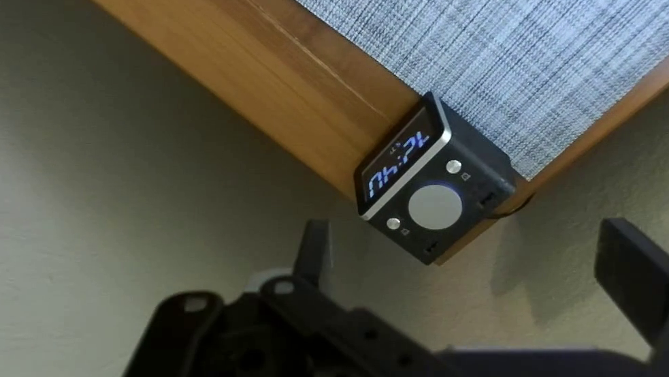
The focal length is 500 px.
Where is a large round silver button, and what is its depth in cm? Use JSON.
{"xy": [433, 204], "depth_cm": 35.8}
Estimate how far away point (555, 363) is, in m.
0.092
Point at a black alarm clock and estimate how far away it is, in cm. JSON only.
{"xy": [437, 176], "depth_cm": 35.2}
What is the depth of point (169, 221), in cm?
60.1
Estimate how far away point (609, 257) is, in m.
0.152
